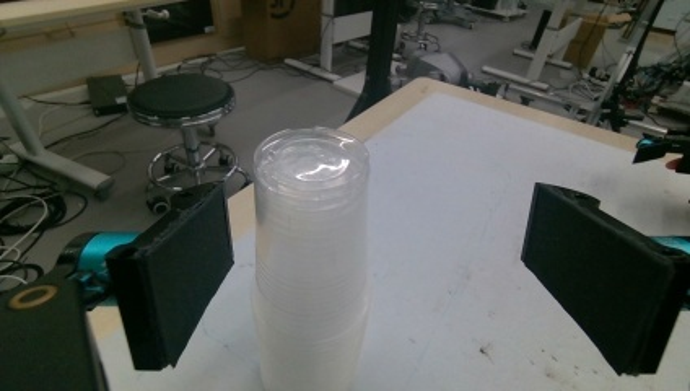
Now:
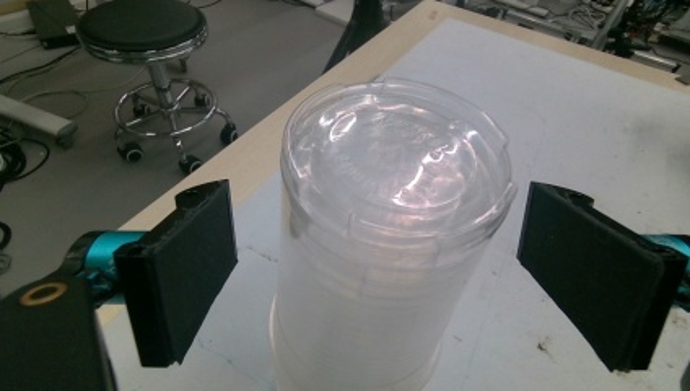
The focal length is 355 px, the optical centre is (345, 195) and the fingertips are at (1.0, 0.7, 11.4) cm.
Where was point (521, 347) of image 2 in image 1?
[465, 350]
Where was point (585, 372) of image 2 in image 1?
[519, 372]
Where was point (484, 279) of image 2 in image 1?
[440, 296]
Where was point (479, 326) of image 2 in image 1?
[431, 332]
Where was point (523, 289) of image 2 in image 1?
[473, 305]
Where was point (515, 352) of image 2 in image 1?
[459, 353]
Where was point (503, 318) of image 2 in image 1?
[453, 327]
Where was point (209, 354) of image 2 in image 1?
[210, 340]
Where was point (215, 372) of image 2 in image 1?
[214, 355]
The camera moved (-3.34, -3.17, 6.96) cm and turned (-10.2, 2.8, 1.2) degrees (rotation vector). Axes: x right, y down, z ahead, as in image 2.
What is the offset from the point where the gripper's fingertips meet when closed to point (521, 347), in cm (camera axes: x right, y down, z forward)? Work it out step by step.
In image 1: (465, 350)
Lens distortion: small
Without the rotation = (465, 350) rotated by (10.2, -2.8, -1.2) degrees = (442, 276)
Shift in x = 442 − 521 = -79 px
Pixels from centre = 442 − 345 = 97 px
Depth = (focal length × move right − pixels from centre × move ahead) ÷ shift = (355 × (-3.34) − 97 × 6.96) ÷ (-79) = (-1185.7 − 675.12) ÷ (-79) = -1860.82 ÷ (-79) = 23.6 cm
Right of the camera ≈ 11.9 cm
Down from the camera ≈ 10.2 cm
From the fingertips = (right, down, depth) − fingertips = (11.9, 10.2, 23.6) − (1.0, 0.7, 11.4) = (10.9, 9.5, 12.2) cm
Between the fingers? no
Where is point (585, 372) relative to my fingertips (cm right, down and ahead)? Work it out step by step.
In image 1: (519, 372)
Lens distortion: small
Without the rotation = (519, 372) rotated by (10.2, -2.8, -1.2) degrees = (490, 293)
Shift in x = 490 − 585 = -95 px
Pixels from centre = 490 − 345 = 145 px
Depth = (focal length × move right − pixels from centre × move ahead) ÷ shift = (355 × (-3.34) − 145 × 6.96) ÷ (-95) = (-1185.7 − 1009.2) ÷ (-95) = -2194.9 ÷ (-95) = 23.1 cm
Right of the camera ≈ 15.8 cm
Down from the camera ≈ 11.6 cm
From the fingertips = (right, down, depth) − fingertips = (15.8, 11.6, 23.1) − (1.0, 0.7, 11.4) = (14.8, 10.9, 11.7) cm
Between the fingers? no
